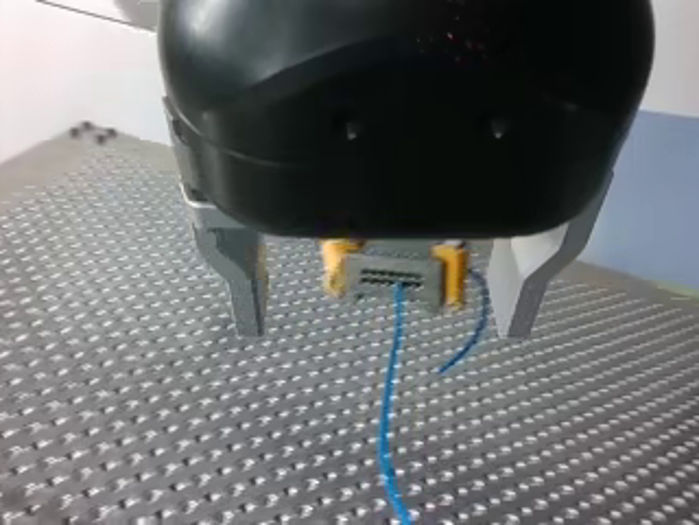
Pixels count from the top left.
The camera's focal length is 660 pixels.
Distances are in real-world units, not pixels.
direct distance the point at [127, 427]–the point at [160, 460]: 3 centimeters
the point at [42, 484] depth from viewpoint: 34 centimeters
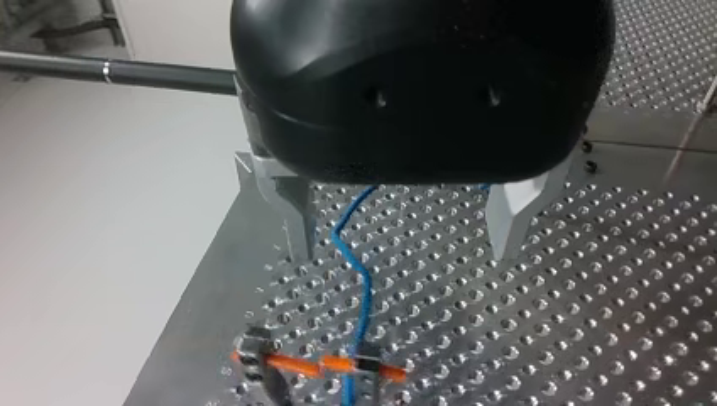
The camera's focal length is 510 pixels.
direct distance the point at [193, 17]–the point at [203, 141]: 44 centimeters
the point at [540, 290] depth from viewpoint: 34 centimeters
